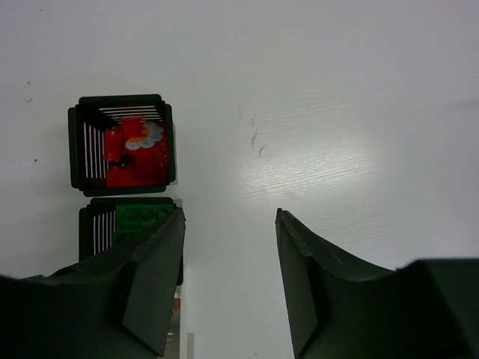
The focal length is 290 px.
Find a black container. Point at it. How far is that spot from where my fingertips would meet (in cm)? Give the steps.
Where the fingertips would meet: at (229, 216), depth: about 14.9 cm
Black container: at (90, 117), depth: about 27.5 cm
Forward = object depth - fingertip depth = 27.5 - 14.9 = 12.6 cm
Right of the fingertips: about -13.6 cm
Down from the fingertips: about -7.7 cm
Distance = sqrt(forward^2 + right^2 + down^2) = sqrt(12.6^2 + (-13.6)^2 + (-7.7)^2) = 20.1 cm
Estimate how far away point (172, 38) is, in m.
0.36
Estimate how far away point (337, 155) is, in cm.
38.9
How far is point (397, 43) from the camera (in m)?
0.41
